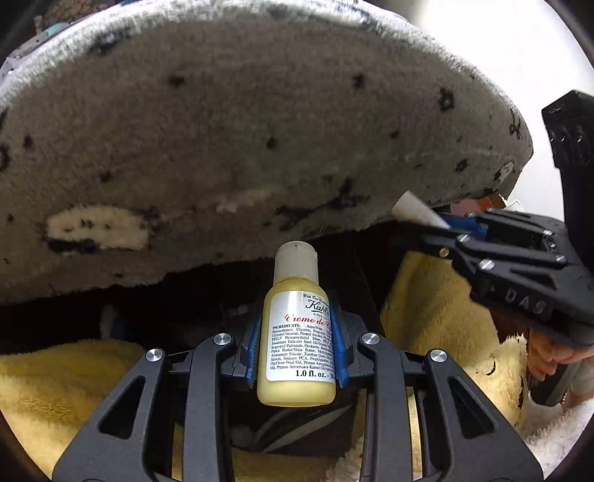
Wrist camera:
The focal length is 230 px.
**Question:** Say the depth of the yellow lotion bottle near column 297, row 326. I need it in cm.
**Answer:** Around 8.3 cm.

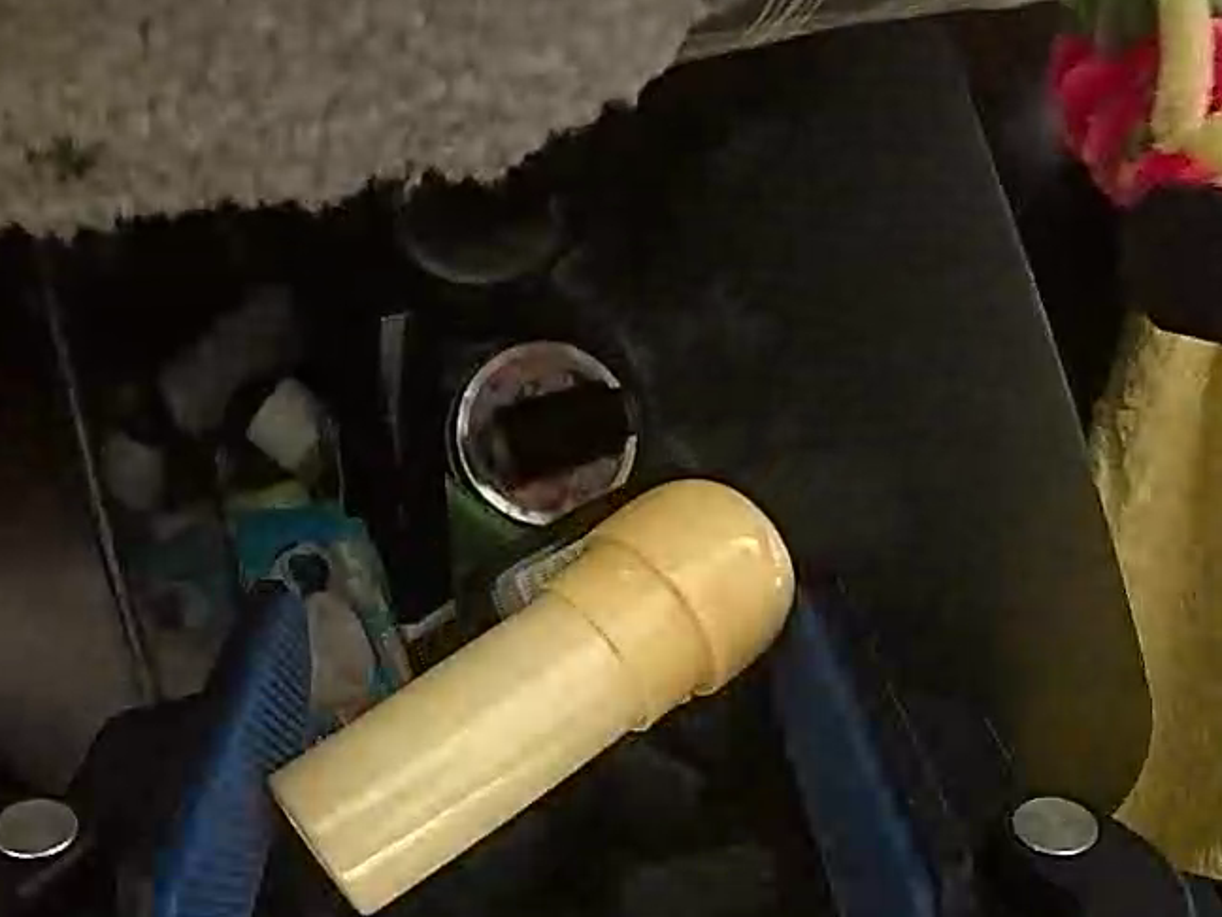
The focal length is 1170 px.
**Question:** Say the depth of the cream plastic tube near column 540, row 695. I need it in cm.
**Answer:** Around 10.1 cm.

